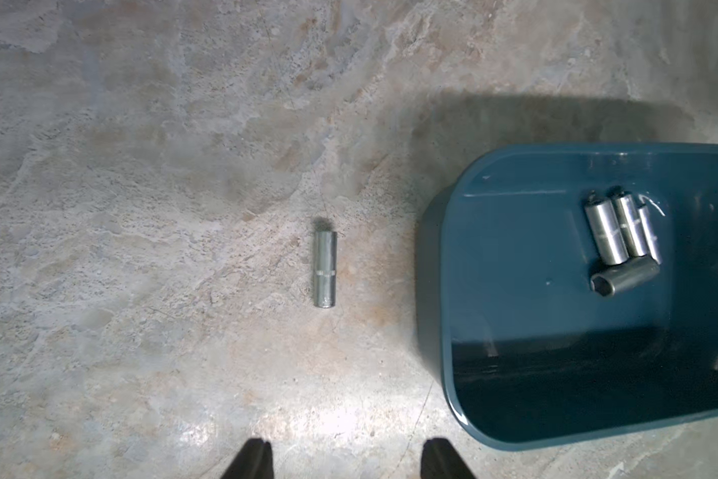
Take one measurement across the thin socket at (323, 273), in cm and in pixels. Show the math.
Actual size ≈ 4.7 cm
Opposite edges: (323, 307), (325, 231)
Size in pixels = sqrt((325 - 323)^2 + (307 - 231)^2) = 76 px
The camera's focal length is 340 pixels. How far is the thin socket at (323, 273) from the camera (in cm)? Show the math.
Distance = focal length * actual size / size in pixels = 340 * 4.7 / 76 = 21.0 cm
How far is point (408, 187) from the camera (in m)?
0.243
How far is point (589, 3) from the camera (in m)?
0.264
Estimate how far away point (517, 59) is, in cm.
25.5
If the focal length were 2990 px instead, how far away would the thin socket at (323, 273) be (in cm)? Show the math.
Distance = focal length * actual size / size in pixels = 2990 * 4.7 / 76 = 184.9 cm
